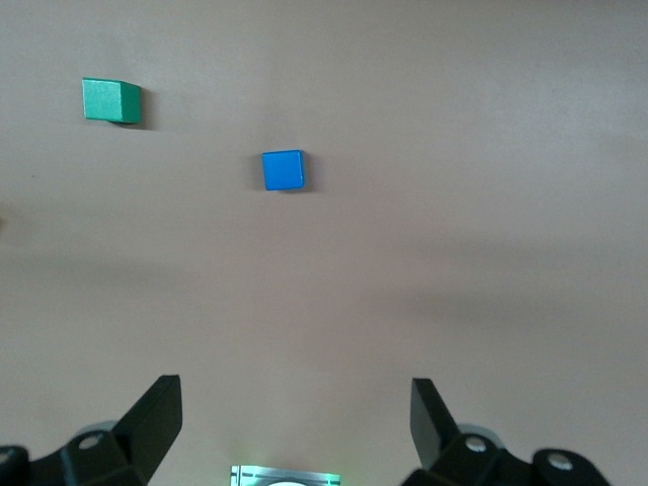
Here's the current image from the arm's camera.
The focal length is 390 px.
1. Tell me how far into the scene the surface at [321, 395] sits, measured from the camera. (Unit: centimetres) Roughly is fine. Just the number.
65
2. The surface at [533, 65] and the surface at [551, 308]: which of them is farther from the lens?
surface at [551, 308]
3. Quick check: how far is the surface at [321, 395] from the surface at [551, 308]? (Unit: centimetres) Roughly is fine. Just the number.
39
